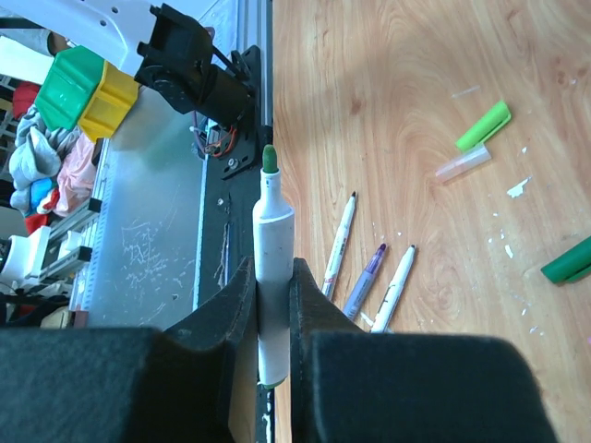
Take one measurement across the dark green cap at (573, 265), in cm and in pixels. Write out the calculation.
Physical size ≈ 1.6 cm
Endpoints: (565, 253), (581, 277)
Size in the image = √((581 − 565)² + (277 − 253)²) = 29 px
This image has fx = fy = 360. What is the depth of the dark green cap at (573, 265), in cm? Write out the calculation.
Distance = focal length × physical size ÷ size in the image = 360 × 1.6 ÷ 29 = 19.9 cm
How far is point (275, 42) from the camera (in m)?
0.494
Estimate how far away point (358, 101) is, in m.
0.356
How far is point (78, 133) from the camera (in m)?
1.079
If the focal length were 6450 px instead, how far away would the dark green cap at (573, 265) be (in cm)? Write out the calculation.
Distance = focal length × physical size ÷ size in the image = 6450 × 1.6 ÷ 29 = 355.9 cm
